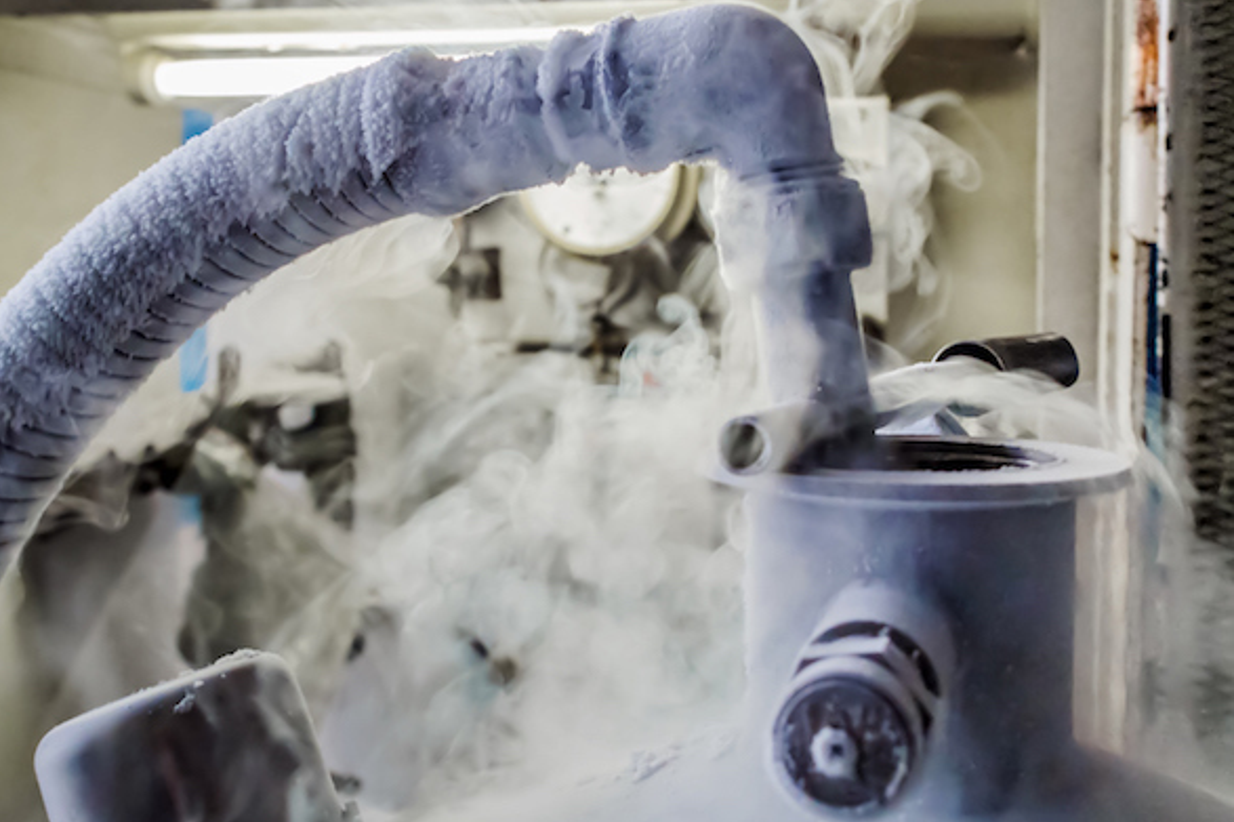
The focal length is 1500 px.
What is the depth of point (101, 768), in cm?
59.6
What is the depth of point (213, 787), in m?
0.62
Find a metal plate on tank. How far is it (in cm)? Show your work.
Position in the image: (957, 474)
Opposite edges: (717, 478), (1129, 469)
Apparent span = √((1129 − 717)² + (478 − 469)²) = 412 px
Physical span ≈ 13.7 cm
Distance from the camera = focal length × physical span / apparent span = 1500 × 13.7 / 412 = 49.9 cm
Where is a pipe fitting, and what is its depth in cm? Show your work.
Position in the image: (862, 701)
Opposite edges: (820, 808), (907, 591)
Apparent span = √((907 − 820)² + (808 − 591)²) = 234 px
Physical span ≈ 6.7 cm
Distance from the camera = focal length × physical span / apparent span = 1500 × 6.7 / 234 = 42.9 cm
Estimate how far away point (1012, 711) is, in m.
0.49
